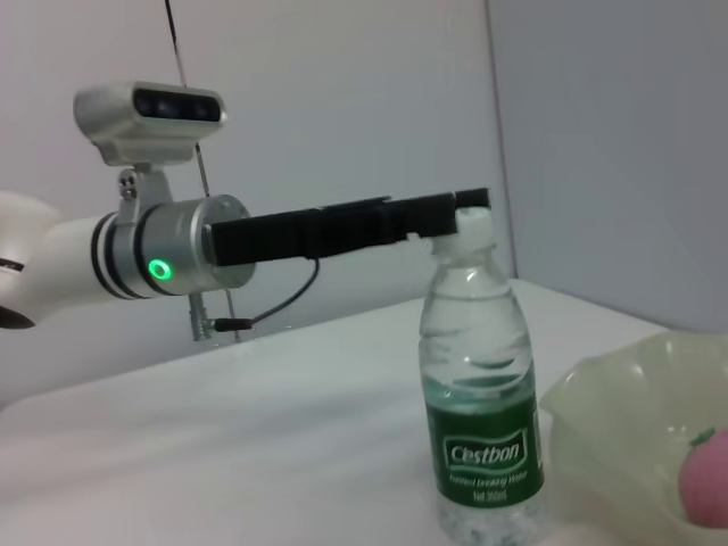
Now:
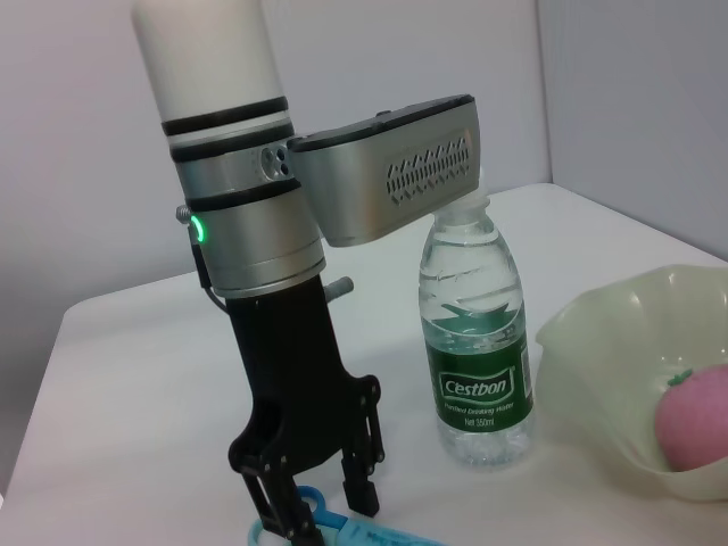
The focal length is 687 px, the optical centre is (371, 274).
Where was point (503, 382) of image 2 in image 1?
[516, 446]
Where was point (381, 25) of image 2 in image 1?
[349, 122]
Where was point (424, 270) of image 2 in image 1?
[425, 322]
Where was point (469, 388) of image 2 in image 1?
[478, 454]
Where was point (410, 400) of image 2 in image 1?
[400, 485]
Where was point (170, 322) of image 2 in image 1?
[120, 418]
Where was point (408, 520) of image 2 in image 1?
out of view
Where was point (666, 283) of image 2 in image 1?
[664, 351]
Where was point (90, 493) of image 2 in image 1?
out of view
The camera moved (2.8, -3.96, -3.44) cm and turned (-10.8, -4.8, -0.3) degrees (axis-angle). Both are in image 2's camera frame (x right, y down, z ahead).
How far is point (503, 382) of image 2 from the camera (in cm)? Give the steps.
In image 1: (516, 446)
Lens distortion: small
Corrected for the turn = (516, 446) rotated by (10.8, 4.8, 0.3) degrees = (572, 316)
Parallax in x = 572 - 503 = 69 px
Pixels from centre = 572 - 371 = 201 px
Depth = (focal length * move right - pixels from centre * move ahead) / parallax = (687 * 2.8 - 201 * (-3.44)) / 69 = (1923.6 - (-691.44)) / 69 = 2615.04 / 69 = 37.9 cm
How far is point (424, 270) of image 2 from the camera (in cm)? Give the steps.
In image 1: (425, 322)
Lens distortion: small
Corrected for the turn = (425, 322) rotated by (10.8, 4.8, 0.3) degrees = (484, 192)
Parallax in y = 192 - 270 = -78 px
Pixels from centre = 192 - 274 = -82 px
Depth = (focal length * move down - pixels from centre * move ahead) / parallax = (687 * (-3.96) - (-82) * (-3.44)) / (-78) = (-2720.52 - 282.08) / (-78) = -3002.6 / (-78) = 38.5 cm
